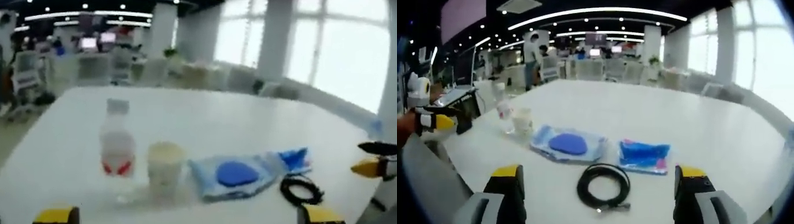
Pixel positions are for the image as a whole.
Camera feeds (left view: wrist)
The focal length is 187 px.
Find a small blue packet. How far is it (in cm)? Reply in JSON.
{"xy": [295, 158], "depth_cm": 47.7}
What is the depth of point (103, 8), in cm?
484.0
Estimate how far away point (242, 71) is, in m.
2.634
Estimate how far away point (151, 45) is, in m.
5.231
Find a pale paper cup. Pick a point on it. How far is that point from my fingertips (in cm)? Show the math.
Where the fingertips would meet: at (183, 201), depth ~ 12.4 cm
Pale paper cup: at (166, 172), depth ~ 29.7 cm
Forward = object depth - fingertip depth = 29.7 - 12.4 = 17.3 cm
Right of the fingertips ~ -3.2 cm
Down from the fingertips ~ 1.9 cm
Straight-line distance = sqrt(forward**2 + right**2 + down**2) = sqrt(17.3**2 + (-3.2)**2 + 1.9**2) = 17.7 cm
